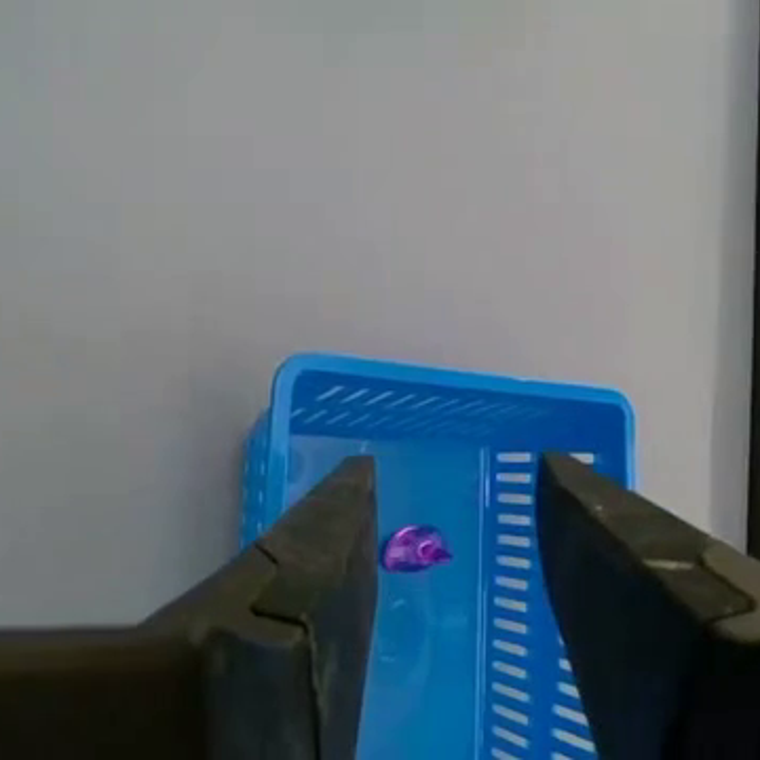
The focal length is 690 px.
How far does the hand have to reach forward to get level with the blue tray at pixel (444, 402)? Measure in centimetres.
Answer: 8.8 cm
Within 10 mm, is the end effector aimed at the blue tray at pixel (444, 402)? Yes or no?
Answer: no
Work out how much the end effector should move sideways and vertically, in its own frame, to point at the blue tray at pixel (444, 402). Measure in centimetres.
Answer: 0.5 cm right, 2.0 cm down
